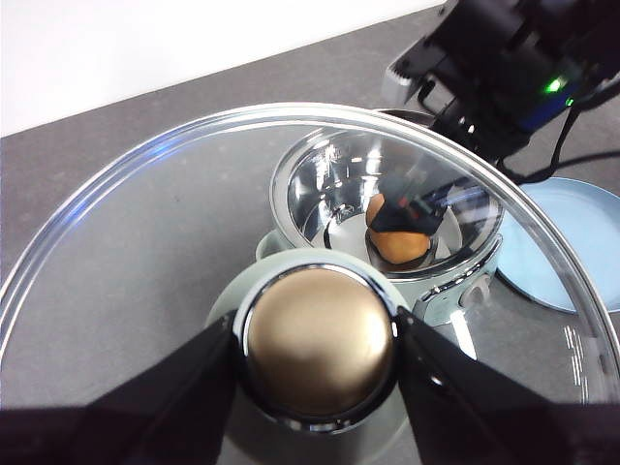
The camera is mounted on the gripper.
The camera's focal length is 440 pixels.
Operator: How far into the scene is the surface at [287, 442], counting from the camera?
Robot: It's about 11.5 cm away.
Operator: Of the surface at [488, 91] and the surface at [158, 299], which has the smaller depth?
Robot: The surface at [488, 91] is nearer the lens.
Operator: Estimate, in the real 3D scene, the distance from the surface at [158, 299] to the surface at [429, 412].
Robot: I'd say 49.7 cm.
